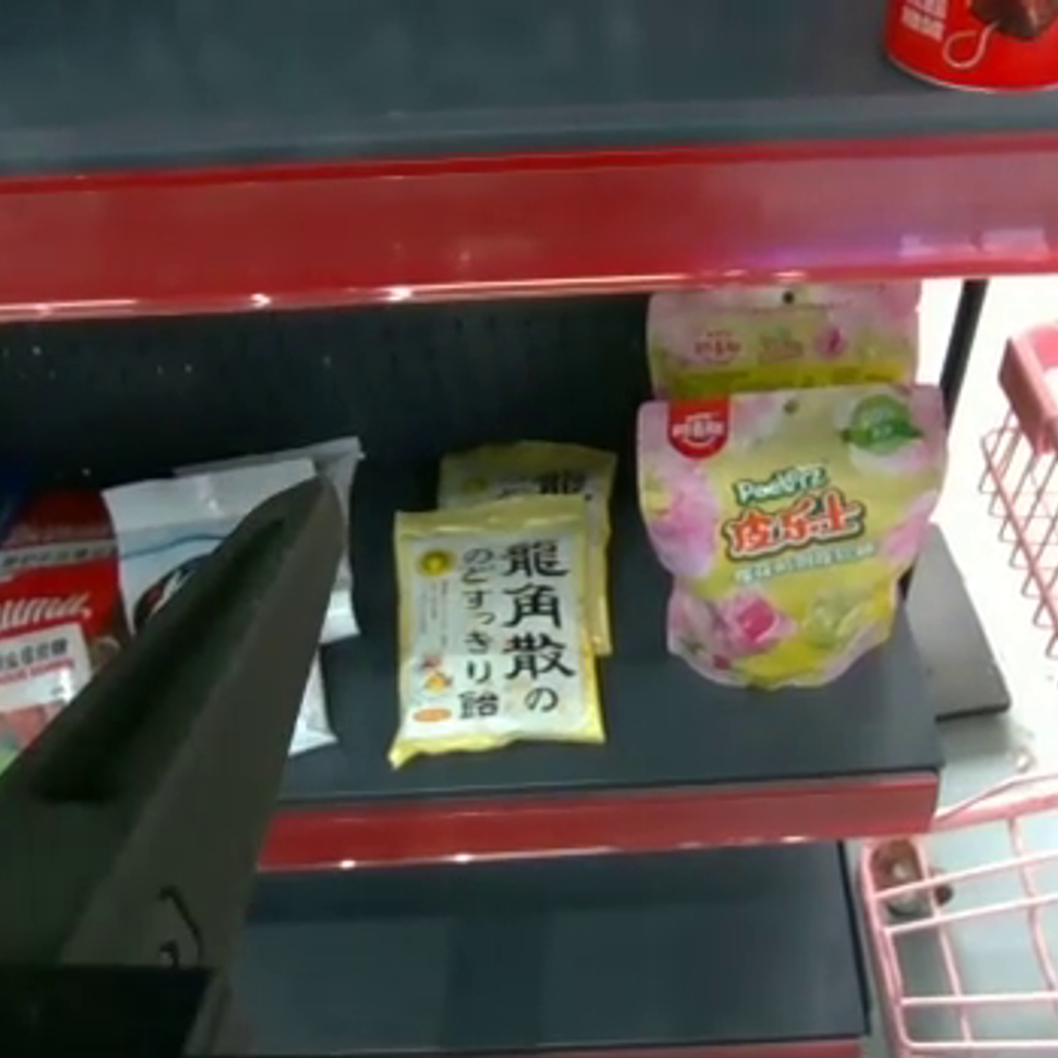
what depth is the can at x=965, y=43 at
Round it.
28 centimeters

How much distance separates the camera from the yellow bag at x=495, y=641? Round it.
64 centimeters

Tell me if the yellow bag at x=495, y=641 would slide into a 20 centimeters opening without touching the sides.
Yes

